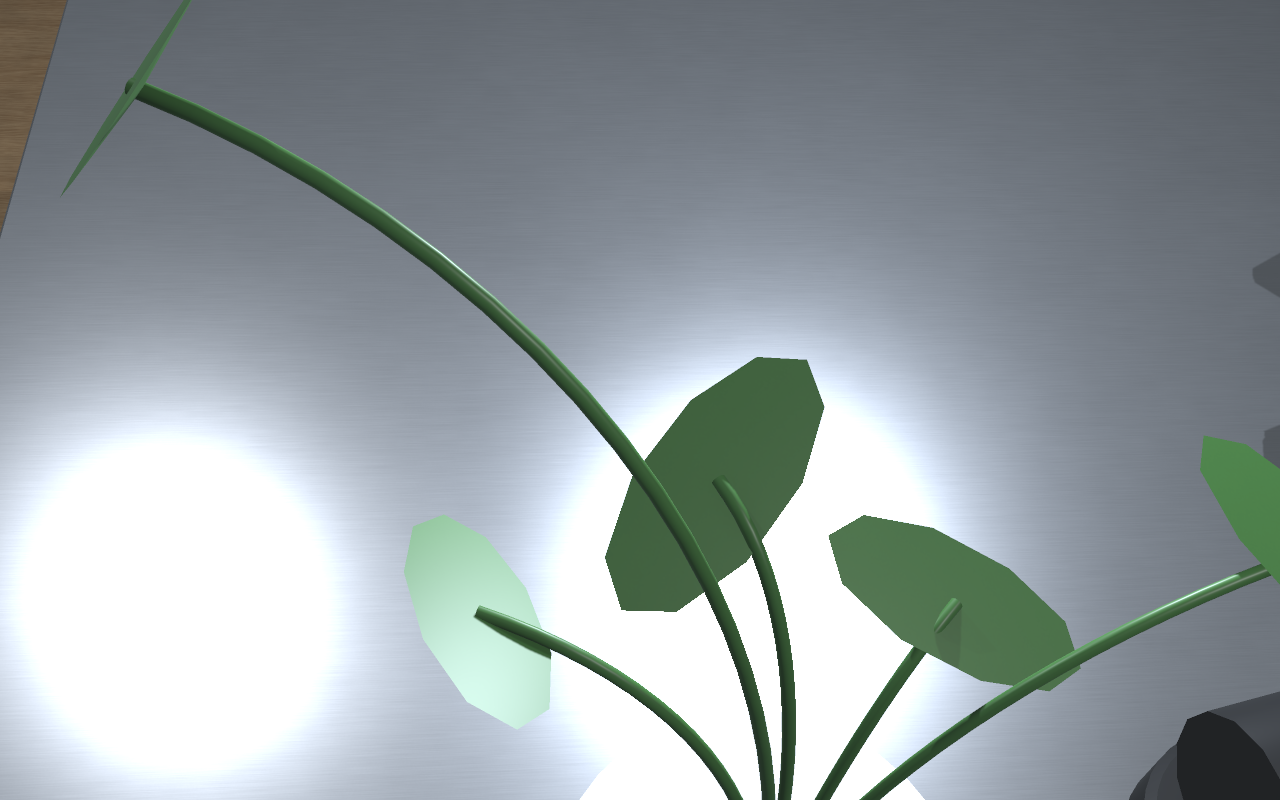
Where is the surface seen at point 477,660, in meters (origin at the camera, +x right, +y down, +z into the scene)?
(-0.041, 0.066, 0.351)

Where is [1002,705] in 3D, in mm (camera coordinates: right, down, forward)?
(101, 85, 384)

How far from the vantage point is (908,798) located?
0.498 meters

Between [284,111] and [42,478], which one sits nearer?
[42,478]

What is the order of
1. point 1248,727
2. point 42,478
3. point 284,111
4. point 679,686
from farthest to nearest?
point 284,111 > point 42,478 > point 679,686 > point 1248,727

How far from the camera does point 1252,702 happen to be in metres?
0.551

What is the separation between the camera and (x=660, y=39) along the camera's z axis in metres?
0.953

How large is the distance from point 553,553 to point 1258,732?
333 millimetres

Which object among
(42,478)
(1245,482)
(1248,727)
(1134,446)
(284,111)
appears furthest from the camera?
(284,111)

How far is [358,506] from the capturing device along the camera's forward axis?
711mm

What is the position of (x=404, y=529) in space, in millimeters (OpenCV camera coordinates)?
(-120, 66, 705)

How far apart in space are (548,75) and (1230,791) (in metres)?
0.605

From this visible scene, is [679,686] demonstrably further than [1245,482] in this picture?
Yes

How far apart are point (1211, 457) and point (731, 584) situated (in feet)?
1.091

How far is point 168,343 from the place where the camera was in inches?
30.20

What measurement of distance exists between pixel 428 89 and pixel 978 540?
0.458 m

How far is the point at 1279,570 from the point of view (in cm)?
37.7

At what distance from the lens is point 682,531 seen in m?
0.314

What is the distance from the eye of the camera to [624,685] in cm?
37.0

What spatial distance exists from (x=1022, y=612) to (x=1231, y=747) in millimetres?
197

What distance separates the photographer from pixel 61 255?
80.1 centimetres

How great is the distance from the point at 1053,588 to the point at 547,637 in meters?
0.418
